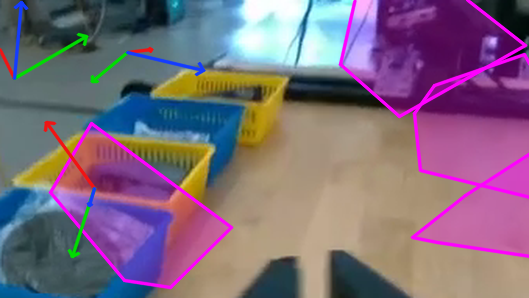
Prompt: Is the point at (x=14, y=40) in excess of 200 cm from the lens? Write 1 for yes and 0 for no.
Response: 1

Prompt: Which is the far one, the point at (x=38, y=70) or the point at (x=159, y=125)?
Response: the point at (x=38, y=70)

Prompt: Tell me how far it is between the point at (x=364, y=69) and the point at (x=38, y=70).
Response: about 320.6 cm

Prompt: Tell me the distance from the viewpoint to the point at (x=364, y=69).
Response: about 81.8 cm

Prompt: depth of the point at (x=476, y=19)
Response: about 48.3 cm

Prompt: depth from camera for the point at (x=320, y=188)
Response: about 52.0 cm

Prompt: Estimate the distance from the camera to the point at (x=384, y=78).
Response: about 68.2 cm

